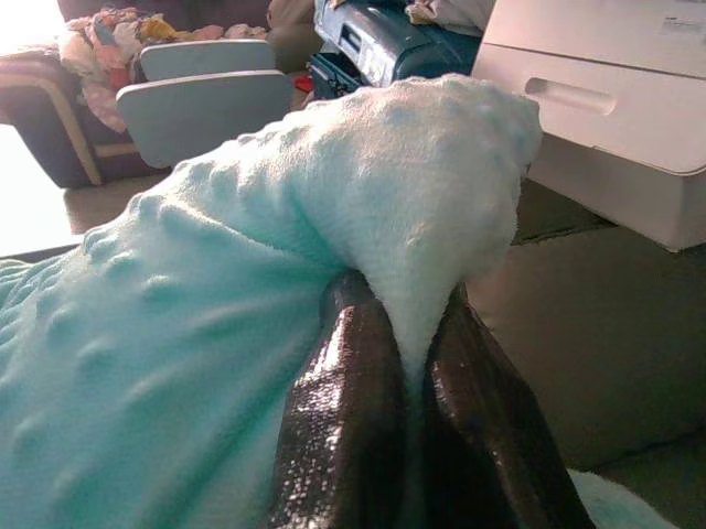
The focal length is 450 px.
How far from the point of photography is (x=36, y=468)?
79 mm

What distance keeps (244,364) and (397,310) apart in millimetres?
37

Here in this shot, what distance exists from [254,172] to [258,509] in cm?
7.8

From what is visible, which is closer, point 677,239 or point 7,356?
point 7,356

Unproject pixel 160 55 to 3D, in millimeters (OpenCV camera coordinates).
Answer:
(-551, -568, 1266)

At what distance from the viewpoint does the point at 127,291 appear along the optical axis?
10.5 cm

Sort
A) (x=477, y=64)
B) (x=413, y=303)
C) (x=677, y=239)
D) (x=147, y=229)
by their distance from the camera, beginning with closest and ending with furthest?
(x=413, y=303)
(x=147, y=229)
(x=677, y=239)
(x=477, y=64)

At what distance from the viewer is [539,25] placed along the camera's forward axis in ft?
1.95

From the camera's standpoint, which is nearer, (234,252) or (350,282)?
(350,282)

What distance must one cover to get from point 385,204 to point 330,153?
0.02 meters

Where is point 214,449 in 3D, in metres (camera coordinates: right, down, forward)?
(-0.024, 0.033, 0.076)

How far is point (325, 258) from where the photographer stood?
98 millimetres

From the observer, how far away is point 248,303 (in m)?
0.10

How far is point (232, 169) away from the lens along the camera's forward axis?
0.413ft

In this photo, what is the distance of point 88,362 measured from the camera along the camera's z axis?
91mm

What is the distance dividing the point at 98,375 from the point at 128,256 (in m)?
0.04

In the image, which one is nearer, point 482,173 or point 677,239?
point 482,173

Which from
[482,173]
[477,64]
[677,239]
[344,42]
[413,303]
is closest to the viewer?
[413,303]

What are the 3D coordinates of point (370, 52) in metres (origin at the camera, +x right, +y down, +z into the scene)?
(0.030, -0.395, 0.868)

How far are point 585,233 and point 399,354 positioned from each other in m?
0.60

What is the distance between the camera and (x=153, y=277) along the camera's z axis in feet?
0.34

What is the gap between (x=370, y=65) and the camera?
2.844 feet
